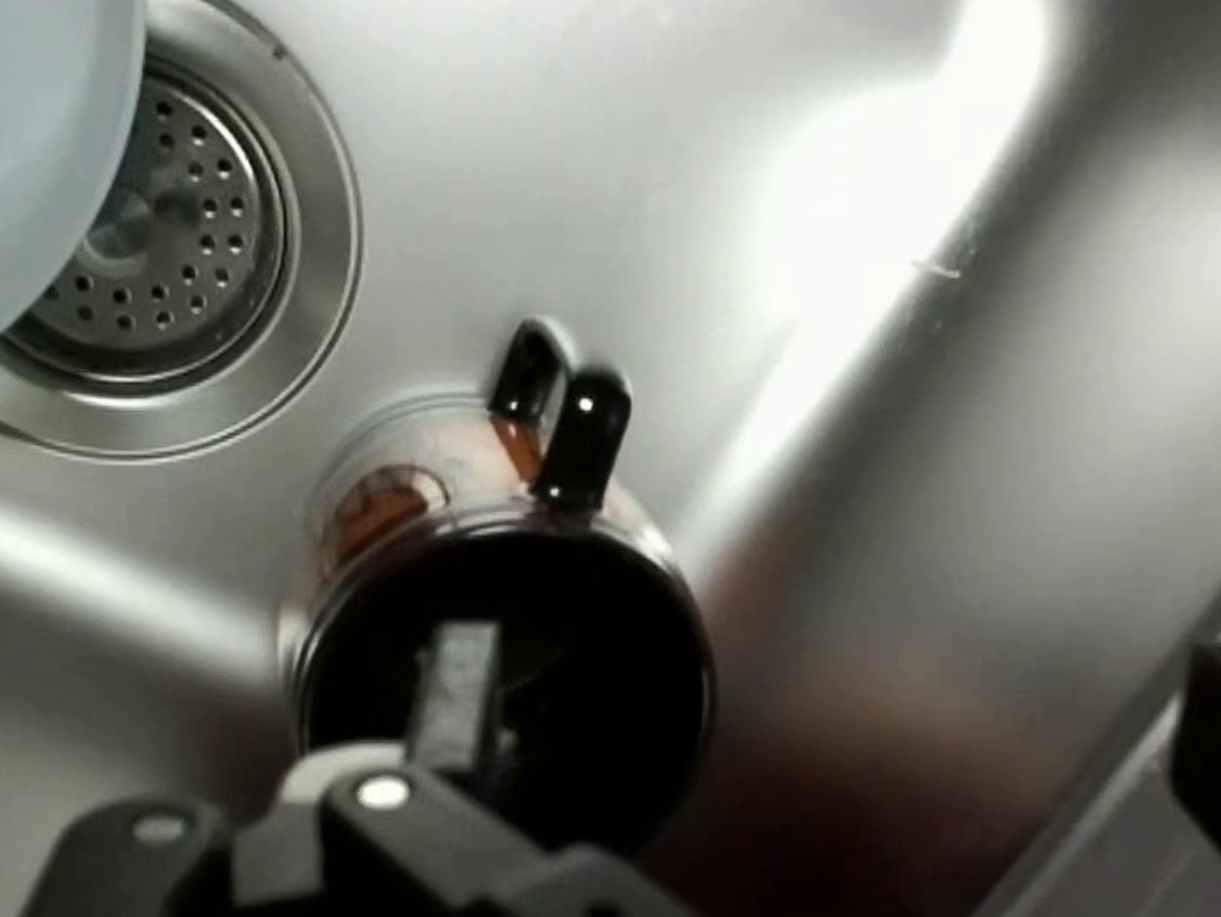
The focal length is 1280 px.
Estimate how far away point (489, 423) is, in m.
0.327
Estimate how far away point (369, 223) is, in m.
0.323
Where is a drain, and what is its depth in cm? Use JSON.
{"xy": [150, 308], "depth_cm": 32.2}
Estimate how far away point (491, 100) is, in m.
0.317
